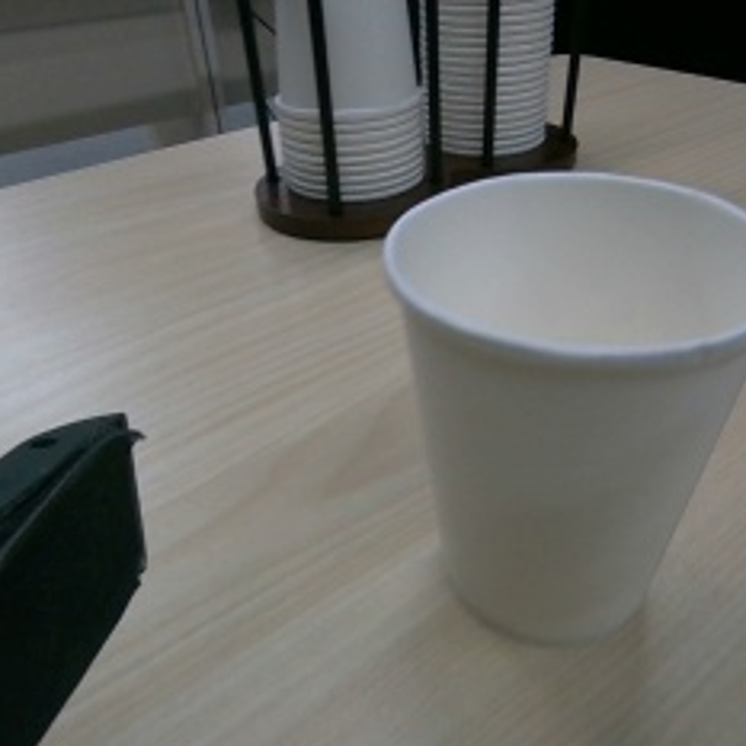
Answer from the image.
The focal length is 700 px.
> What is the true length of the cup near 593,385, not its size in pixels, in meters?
close to 0.100 meters
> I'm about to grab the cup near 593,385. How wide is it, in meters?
Just about 0.066 meters.
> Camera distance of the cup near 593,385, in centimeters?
11.3 centimeters, roughly.
